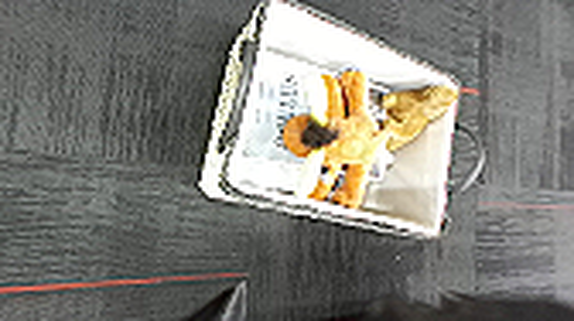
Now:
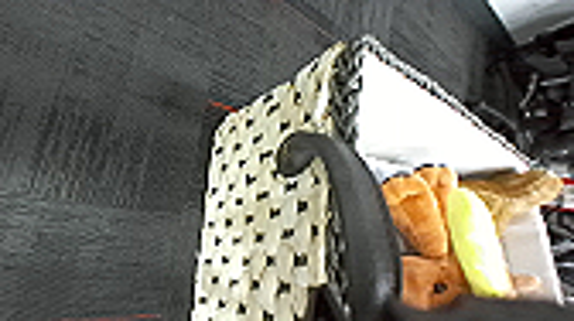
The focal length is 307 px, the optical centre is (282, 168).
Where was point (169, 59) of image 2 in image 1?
[215, 0]
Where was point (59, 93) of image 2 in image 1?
[113, 53]
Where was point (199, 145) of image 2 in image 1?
hidden
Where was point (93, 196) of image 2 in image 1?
[162, 154]
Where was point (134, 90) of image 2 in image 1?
[185, 39]
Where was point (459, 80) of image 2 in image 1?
out of view
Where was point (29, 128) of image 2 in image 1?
[92, 91]
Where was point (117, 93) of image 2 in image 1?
[169, 45]
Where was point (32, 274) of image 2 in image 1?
[119, 235]
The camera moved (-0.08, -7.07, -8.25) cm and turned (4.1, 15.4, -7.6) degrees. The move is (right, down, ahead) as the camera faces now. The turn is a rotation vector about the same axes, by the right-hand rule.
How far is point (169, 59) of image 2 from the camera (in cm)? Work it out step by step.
Match in image 1: (215, 0)
Lens distortion: small
With the camera's turn undone = (215, 0) rotated by (-4.1, -15.4, 7.6) degrees = (149, 1)
Shift in y = 1 - 59 = -58 px
Pixels from centre = 1 - 168 = -167 px
Depth = (focal length · move down - pixels from centre · move ahead) / shift = (307 · (-7.07) - (-167) · (-8.25)) / (-58) = (-2170.49 - 1377.75) / (-58) = -3548.24 / (-58) = 61.2 cm
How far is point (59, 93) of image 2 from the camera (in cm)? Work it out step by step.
Match in image 1: (113, 53)
Lens distortion: small
With the camera's turn undone = (113, 53) rotated by (-4.1, -15.4, 7.6) degrees = (12, 26)
Shift in y = 26 - 93 = -67 px
Pixels from centre = 26 - 168 = -142 px
Depth = (focal length · move down - pixels from centre · move ahead) / shift = (307 · (-7.07) - (-142) · (-8.25)) / (-67) = (-2170.49 - 1171.5) / (-67) = -3341.99 / (-67) = 49.9 cm
